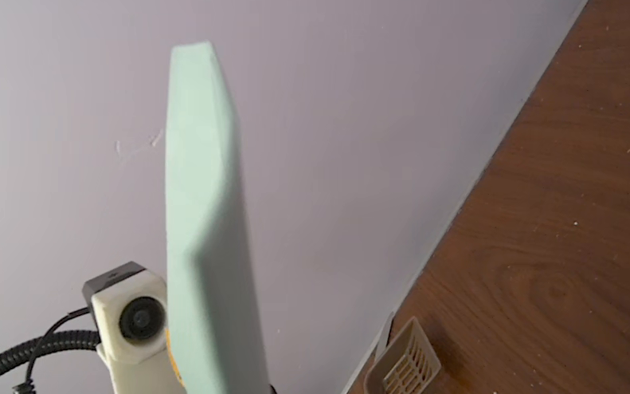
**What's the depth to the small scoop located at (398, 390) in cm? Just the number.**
60.4

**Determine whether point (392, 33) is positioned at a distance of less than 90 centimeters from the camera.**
yep

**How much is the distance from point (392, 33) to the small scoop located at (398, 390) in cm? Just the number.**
38.7

